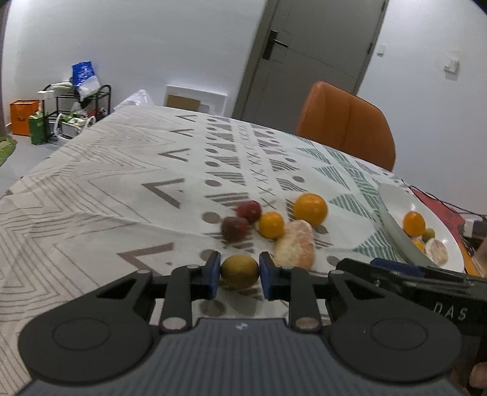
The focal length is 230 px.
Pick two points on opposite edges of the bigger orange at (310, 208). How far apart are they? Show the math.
Actual size ≈ 3.8 cm
Edges: (294, 201), (326, 216)
Apparent size = √((326 − 294)² + (216 − 201)²) = 35 px
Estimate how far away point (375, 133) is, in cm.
73.8
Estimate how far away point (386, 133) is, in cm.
72.4
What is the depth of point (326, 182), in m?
0.33
